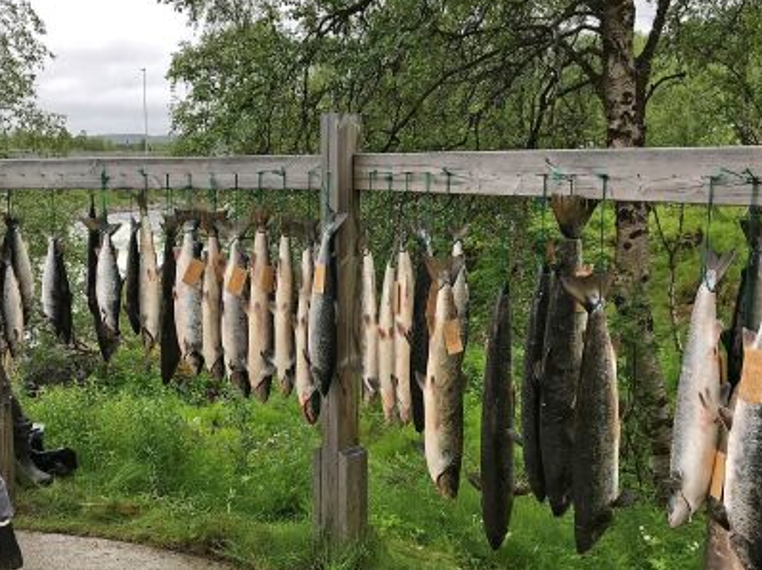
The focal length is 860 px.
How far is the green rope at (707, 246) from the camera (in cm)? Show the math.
Edges: (709, 179), (709, 272)
Physical span ≈ 28.9 cm
Span in pixels = 272 − 179 = 93 px
Depth = focal length × physical span ÷ span in pixels = 860 × 28.9 ÷ 93 = 267.2 cm
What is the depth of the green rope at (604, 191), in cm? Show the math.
Edges: (604, 176), (603, 267)
Physical span ≈ 32.3 cm
Span in pixels = √((604 − 603)² + (267 − 176)²) = 91 px
Depth = focal length × physical span ÷ span in pixels = 860 × 32.3 ÷ 91 = 305.3 cm
